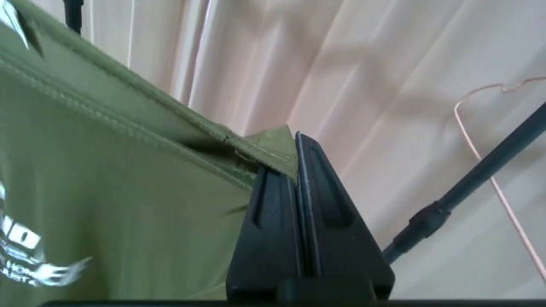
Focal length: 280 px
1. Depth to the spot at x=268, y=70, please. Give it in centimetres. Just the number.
64.0
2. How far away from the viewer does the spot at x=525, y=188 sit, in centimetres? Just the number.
58.3
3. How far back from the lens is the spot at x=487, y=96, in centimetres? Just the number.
51.6
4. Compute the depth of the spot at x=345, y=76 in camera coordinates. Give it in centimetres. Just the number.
60.9
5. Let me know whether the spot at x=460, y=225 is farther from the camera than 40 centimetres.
yes
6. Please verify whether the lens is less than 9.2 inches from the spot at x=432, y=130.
no
